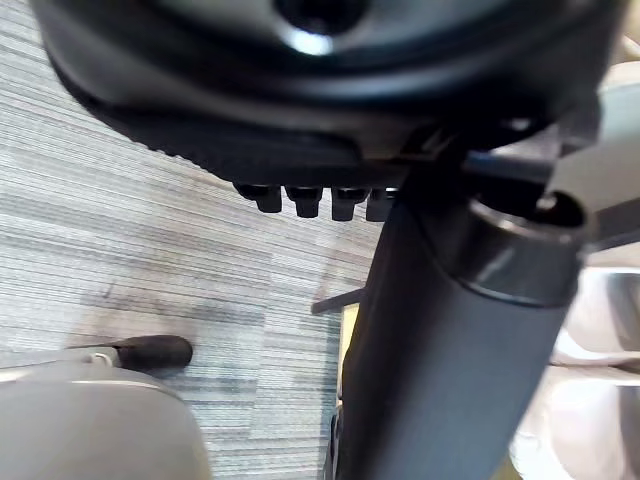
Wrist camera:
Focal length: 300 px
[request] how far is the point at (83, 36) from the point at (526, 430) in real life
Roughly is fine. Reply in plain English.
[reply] The segment joining the point at (526, 430) and the point at (83, 36) has a length of 27 cm.
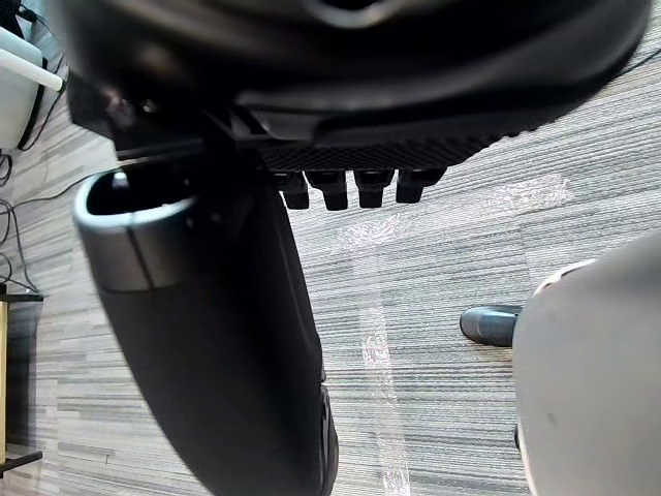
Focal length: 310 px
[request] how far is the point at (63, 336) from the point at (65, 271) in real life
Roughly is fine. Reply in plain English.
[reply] The segment joining the point at (65, 271) and the point at (63, 336) has a length of 23 cm.
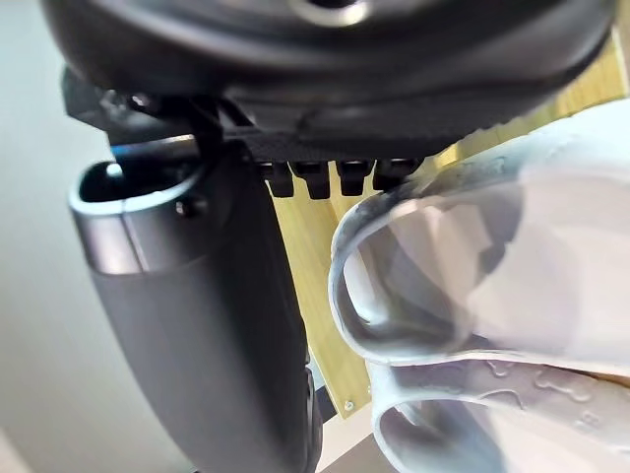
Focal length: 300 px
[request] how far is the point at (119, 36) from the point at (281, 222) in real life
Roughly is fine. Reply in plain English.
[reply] The segment joining the point at (281, 222) and the point at (119, 36) has a length of 19 cm.
